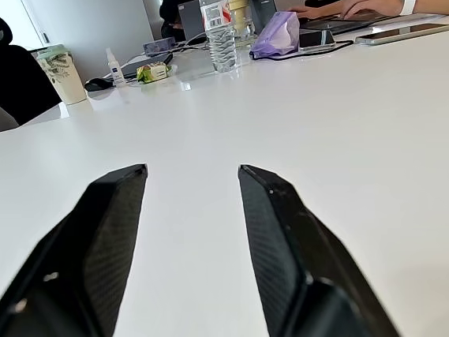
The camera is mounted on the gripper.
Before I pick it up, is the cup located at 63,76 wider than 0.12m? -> no
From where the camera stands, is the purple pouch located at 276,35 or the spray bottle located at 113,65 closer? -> the purple pouch
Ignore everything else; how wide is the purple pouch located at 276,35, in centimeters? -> 10.6cm
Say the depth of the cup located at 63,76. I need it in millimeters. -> 641mm
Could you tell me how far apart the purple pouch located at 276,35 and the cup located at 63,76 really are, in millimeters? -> 561mm
